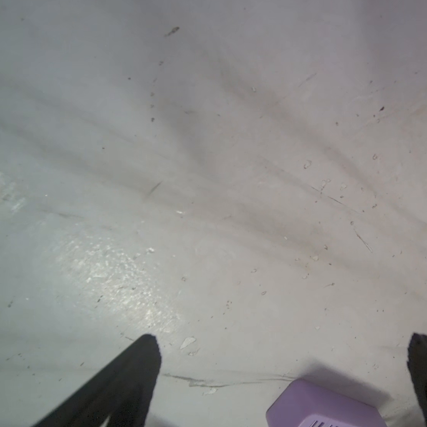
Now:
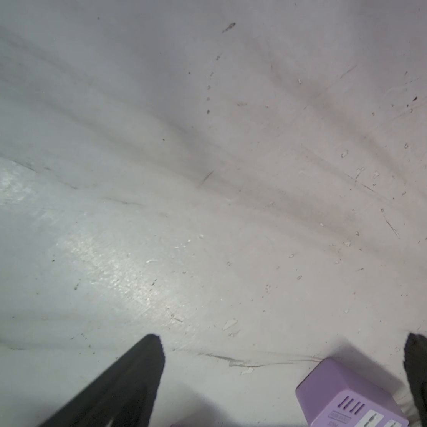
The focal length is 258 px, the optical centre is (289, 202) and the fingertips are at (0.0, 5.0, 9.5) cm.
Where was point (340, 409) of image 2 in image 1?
out of view
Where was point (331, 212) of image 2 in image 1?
[296, 225]
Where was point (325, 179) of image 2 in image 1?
[287, 191]
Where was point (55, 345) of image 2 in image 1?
out of view
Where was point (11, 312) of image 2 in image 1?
out of view
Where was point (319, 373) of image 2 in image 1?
[290, 394]
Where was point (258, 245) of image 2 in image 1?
[215, 259]
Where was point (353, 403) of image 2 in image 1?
[323, 426]
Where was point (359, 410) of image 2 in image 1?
out of view
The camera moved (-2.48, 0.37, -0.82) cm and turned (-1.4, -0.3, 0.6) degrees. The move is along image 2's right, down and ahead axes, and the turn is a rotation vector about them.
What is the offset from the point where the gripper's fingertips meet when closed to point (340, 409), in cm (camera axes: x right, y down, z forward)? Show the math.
In image 1: out of view, so can't triangulate
Depth ≈ 23.3 cm
Right of the camera ≈ 4.6 cm
Down from the camera ≈ 17.6 cm
From the fingertips = (right, down, depth) − fingertips = (4.6, 17.6, 23.3) − (0.0, 5.0, 9.5) = (4.6, 12.6, 13.8) cm
Between the fingers? no
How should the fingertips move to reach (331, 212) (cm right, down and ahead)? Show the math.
In image 1: (296, 225)
Lens distortion: small
With the camera's turn undone = (296, 225) rotated by (1.4, 0.3, -0.6) degrees = (298, 219)
Disparity in x = 298 − 331 = -33 px
Pixels from centre = 298 − 289 = 9 px
Depth = (focal length × move right − pixels from centre × move ahead) / disparity = (258 × (-2.48) − 9 × (-0.82)) / (-33) = (-639.84 − (-7.38)) / (-33) = -632.46 / (-33) = 19.2 cm
Right of the camera = (x − centre x) × depth / focal length = (331 − 289) × 19.2 / 258 = 3.1 cm
Down from the camera = (y − centre y) × depth / focal length = (212 − 202) × 19.2 / 258 = 0.7 cm
From the fingertips = (right, down, depth) − fingertips = (3.1, 0.7, 19.2) − (0.0, 5.0, 9.5) = (3.1, -4.3, 9.7) cm
Between the fingers? no
